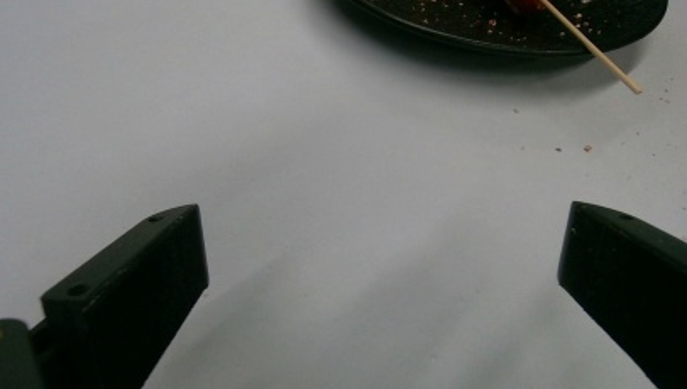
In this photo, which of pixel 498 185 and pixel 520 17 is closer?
pixel 498 185

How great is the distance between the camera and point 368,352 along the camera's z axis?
0.112 m

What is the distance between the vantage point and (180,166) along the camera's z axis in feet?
0.465

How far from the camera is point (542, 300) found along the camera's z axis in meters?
0.124

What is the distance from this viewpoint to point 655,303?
6.5cm

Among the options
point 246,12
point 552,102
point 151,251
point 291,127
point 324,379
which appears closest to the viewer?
point 151,251

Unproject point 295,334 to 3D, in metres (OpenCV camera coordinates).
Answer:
(-0.015, 0.043, 0.113)

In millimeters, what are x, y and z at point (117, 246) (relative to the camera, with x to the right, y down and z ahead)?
(-43, 10, 69)

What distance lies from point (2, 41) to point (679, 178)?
0.314 m

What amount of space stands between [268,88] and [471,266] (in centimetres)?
11.6

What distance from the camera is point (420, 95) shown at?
173 mm

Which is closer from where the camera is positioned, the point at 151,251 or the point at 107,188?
the point at 151,251

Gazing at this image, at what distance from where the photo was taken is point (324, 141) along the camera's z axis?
15.4 cm

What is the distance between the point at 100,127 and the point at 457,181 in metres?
0.147

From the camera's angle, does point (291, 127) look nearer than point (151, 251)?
No

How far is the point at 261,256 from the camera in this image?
0.125 m

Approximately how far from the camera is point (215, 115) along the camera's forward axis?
15.8 cm

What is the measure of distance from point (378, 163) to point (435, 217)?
32 millimetres

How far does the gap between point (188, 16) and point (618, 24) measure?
0.744 feet

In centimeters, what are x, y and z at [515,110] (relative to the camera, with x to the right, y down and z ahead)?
(8.1, -4.0, 17.3)

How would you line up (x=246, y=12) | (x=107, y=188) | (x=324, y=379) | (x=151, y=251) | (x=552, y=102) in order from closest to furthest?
(x=151, y=251) < (x=324, y=379) < (x=107, y=188) < (x=552, y=102) < (x=246, y=12)

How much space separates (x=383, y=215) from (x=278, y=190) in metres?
0.041

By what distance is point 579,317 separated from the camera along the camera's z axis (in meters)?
0.122
